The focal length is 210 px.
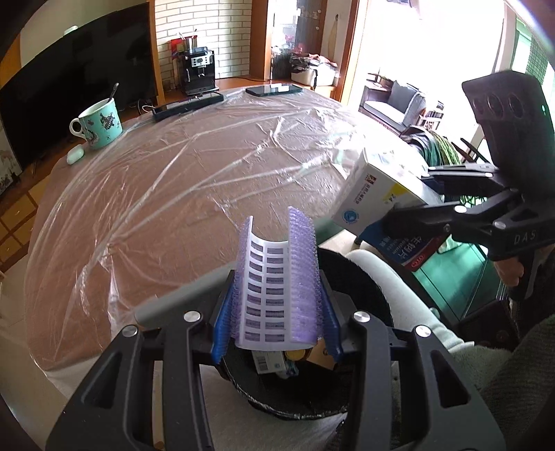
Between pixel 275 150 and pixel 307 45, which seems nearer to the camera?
pixel 275 150

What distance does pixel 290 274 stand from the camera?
0.291ft

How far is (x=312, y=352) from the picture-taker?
1.051 ft

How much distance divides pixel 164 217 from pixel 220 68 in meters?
1.864

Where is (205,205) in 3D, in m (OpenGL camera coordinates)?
(-0.073, 0.022, -0.215)

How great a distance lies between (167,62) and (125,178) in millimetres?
1631

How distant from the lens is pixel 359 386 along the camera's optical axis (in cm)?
4.5

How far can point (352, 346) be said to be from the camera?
65 millimetres

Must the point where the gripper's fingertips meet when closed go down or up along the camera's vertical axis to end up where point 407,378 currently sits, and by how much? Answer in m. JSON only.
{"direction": "down", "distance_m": 0.020}

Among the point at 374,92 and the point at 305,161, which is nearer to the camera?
the point at 305,161

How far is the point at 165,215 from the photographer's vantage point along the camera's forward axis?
203mm

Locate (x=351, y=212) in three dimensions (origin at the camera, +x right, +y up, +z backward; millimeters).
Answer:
(46, 9, -123)

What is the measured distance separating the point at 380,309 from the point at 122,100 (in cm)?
160.8

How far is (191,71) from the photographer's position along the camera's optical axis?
3.353 ft

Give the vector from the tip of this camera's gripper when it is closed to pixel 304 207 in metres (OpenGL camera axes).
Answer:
(0.030, 0.055, -0.092)

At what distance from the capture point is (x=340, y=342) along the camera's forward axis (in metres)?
0.067

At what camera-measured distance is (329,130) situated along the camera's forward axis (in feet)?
1.120

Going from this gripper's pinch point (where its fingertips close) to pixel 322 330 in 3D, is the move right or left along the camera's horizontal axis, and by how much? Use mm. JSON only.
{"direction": "right", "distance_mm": 20}

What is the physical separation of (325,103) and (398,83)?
2.485 m

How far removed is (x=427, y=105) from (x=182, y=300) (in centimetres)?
239.9

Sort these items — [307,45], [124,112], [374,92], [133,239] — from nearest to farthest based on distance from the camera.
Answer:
[133,239], [124,112], [307,45], [374,92]

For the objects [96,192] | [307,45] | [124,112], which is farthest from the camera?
[307,45]

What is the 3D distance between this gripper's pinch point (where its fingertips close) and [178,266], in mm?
93

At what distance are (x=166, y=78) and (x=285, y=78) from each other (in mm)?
1015

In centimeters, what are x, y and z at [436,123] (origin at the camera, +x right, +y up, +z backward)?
(183.7, 117.5, -170.9)

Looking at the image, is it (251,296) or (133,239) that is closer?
(251,296)

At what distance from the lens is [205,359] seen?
0.062m
